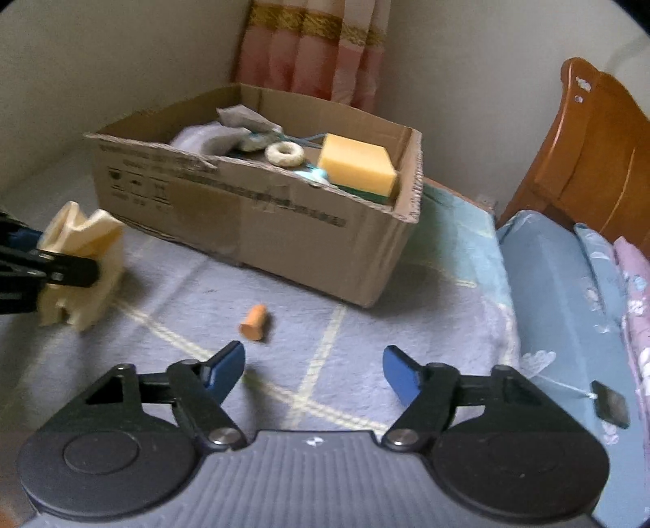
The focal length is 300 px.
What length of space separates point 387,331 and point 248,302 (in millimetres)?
96

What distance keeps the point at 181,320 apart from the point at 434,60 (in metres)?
1.08

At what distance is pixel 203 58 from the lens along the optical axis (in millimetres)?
481

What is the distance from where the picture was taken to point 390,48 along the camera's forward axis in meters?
0.78

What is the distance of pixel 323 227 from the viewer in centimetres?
16.9

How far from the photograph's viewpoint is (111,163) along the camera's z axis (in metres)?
0.18

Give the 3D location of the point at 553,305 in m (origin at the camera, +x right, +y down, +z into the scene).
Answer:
(0.532, 0.060, 0.521)

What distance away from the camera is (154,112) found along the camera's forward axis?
230 millimetres

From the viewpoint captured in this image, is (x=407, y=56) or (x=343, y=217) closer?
(x=343, y=217)

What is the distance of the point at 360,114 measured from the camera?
337 mm

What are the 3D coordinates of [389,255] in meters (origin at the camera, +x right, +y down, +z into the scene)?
(0.041, -0.013, 0.168)

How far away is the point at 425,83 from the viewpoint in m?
0.83

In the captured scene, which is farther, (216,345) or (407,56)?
(407,56)

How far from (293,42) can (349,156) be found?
51.3 cm

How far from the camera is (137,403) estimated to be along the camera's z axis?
62 mm

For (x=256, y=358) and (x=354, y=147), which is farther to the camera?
(x=354, y=147)

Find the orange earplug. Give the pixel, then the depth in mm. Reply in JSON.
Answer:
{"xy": [254, 322], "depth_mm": 174}

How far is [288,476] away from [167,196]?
7.66 inches
